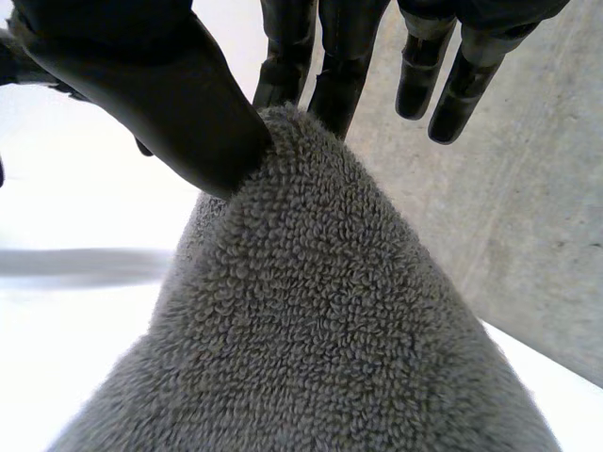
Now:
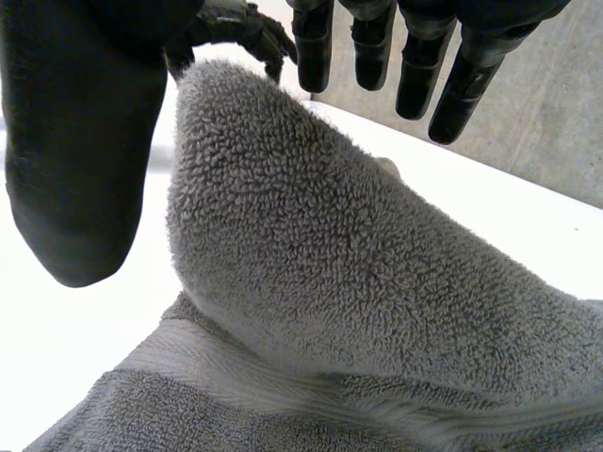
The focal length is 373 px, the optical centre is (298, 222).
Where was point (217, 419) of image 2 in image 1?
out of view
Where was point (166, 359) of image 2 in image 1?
out of view
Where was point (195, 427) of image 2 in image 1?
out of view
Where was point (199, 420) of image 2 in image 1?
out of view
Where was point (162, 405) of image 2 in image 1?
out of view
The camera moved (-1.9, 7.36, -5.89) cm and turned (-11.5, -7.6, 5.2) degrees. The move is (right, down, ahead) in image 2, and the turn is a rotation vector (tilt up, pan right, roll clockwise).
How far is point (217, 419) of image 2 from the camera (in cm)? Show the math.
Same point in image 1: out of view, so can't triangulate
Depth by eye ≈ 16.9 cm
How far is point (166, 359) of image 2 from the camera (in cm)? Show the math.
Same point in image 1: out of view, so can't triangulate
Depth by eye ≈ 18.9 cm
